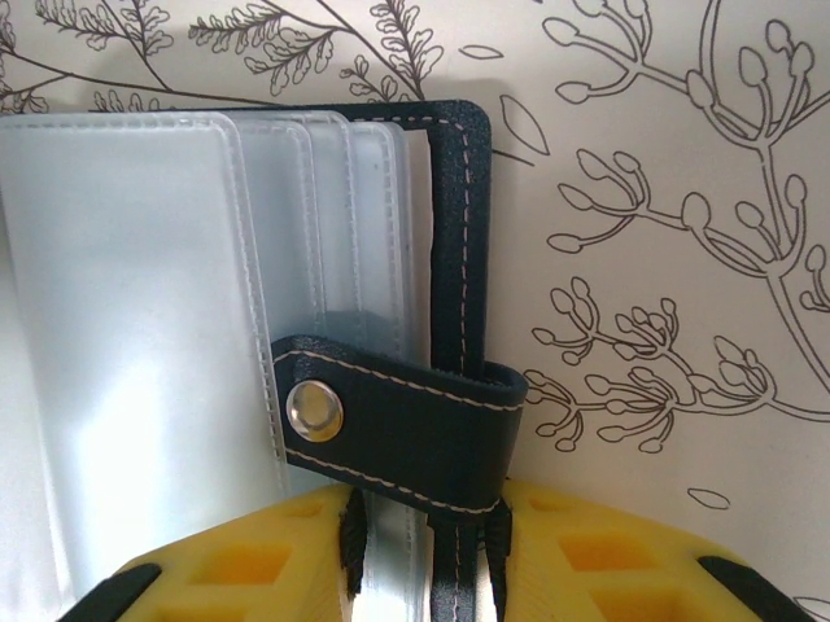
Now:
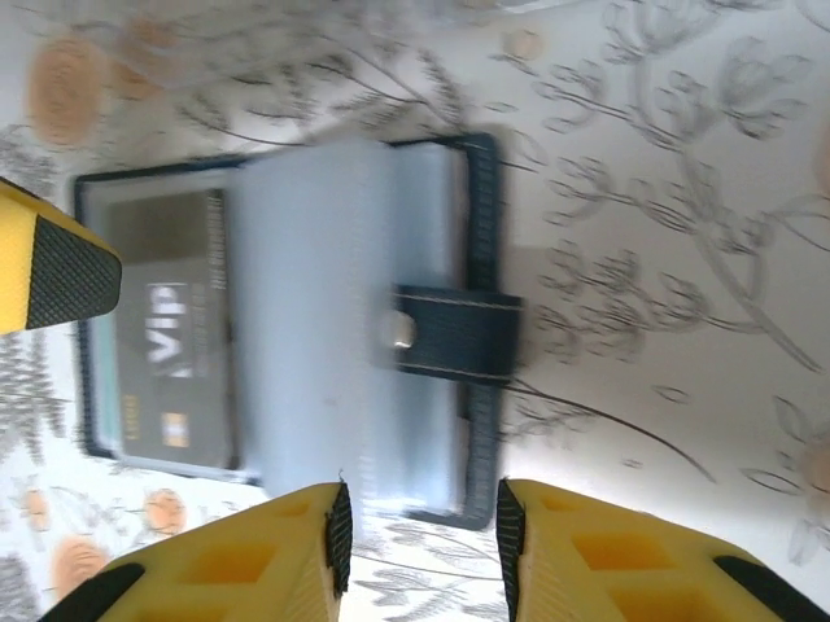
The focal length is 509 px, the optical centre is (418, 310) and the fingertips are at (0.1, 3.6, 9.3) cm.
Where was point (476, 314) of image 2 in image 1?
[448, 409]
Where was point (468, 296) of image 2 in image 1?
[436, 379]
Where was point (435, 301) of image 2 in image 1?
[375, 375]
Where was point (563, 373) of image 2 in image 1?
[557, 464]
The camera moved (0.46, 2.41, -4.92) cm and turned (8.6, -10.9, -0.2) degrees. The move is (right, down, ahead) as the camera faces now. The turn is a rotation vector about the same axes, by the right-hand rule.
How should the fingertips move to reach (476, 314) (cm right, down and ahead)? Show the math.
In image 1: (448, 409)
Lens distortion: small
Without the rotation = (448, 409) rotated by (-8.6, 10.9, 0.2) degrees = (551, 496)
Shift in y = 496 - 314 = 182 px
Pixels from centre = 496 - 310 = 186 px
Depth = (focal length * move down - pixels from centre * move ahead) / shift = (509 * 2.41 - 186 * (-4.92)) / 182 = (1226.69 - (-915.12)) / 182 = 2141.81 / 182 = 11.8 cm
Right of the camera = (x - centre x) * depth / focal length = (476 - 418) * 11.8 / 509 = 1.3 cm
Down from the camera = (y - centre y) * depth / focal length = (314 - 310) * 11.8 / 509 = 0.1 cm
Offset = (right, down, depth) - fingertips = (1.3, 0.1, 11.8) - (0.1, 3.6, 9.3) = (1.2, -3.5, 2.5) cm
If I closed now, would that point be between the fingertips? no
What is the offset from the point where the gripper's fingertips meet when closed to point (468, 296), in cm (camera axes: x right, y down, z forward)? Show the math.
In image 1: (436, 379)
Lens distortion: small
Without the rotation = (436, 379) rotated by (-8.6, 10.9, 0.2) degrees = (537, 462)
Shift in y = 462 - 296 = 166 px
Pixels from centre = 462 - 310 = 152 px
Depth = (focal length * move down - pixels from centre * move ahead) / shift = (509 * 2.41 - 152 * (-4.92)) / 166 = (1226.69 - (-747.84)) / 166 = 1974.53 / 166 = 11.9 cm
Right of the camera = (x - centre x) * depth / focal length = (468 - 418) * 11.9 / 509 = 1.2 cm
Down from the camera = (y - centre y) * depth / focal length = (296 - 310) * 11.9 / 509 = -0.3 cm
Offset = (right, down, depth) - fingertips = (1.2, -0.3, 11.9) - (0.1, 3.6, 9.3) = (1.1, -3.9, 2.6) cm
If I closed now, would that point be between the fingertips? no
